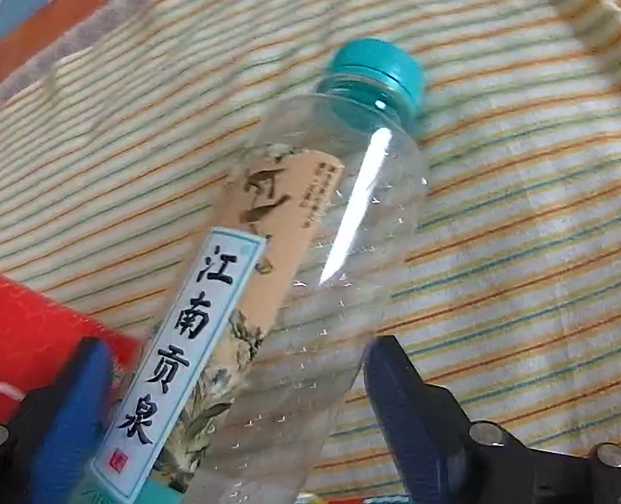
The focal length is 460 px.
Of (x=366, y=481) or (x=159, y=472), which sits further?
(x=366, y=481)

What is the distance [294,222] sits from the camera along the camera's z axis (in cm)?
9.8

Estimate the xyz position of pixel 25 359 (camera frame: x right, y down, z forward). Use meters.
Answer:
(-0.086, 0.035, 0.119)

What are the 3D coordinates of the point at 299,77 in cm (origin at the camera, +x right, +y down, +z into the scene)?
(-0.3, -6.9, 17.4)

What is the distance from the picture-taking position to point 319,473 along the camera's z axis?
129 millimetres

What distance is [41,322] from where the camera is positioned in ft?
0.410

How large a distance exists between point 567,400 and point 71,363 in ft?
0.428

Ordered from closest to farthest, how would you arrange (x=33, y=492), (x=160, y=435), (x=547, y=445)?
(x=33, y=492)
(x=160, y=435)
(x=547, y=445)

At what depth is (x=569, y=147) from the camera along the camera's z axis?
0.434 ft

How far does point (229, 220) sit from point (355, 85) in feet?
0.183

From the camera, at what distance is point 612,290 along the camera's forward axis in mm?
117

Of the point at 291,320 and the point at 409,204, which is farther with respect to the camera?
the point at 409,204

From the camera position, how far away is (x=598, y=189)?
0.125 meters

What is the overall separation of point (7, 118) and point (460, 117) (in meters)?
0.268

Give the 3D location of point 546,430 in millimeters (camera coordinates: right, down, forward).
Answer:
(68, 51, 113)

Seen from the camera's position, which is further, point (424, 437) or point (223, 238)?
point (223, 238)

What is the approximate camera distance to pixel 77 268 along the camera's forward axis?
0.183 metres

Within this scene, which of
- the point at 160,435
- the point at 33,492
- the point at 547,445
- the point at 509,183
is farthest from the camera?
the point at 509,183

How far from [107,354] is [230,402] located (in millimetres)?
36

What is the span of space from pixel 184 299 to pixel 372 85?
78 mm

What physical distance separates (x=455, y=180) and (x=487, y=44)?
0.189 ft

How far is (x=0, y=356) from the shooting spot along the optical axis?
118 mm

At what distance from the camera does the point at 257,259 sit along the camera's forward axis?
0.096 meters
